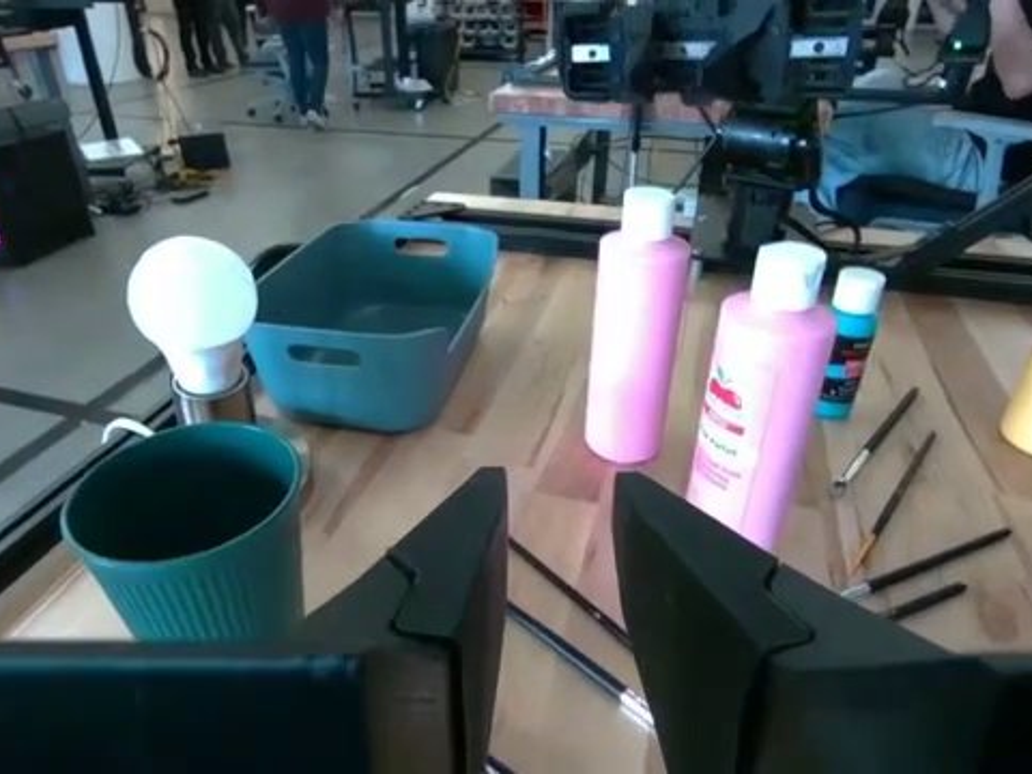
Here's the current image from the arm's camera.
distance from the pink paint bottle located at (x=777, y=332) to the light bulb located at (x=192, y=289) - 26.1 cm
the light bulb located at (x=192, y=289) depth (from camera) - 32.1 cm
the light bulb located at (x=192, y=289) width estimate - 5.5 cm
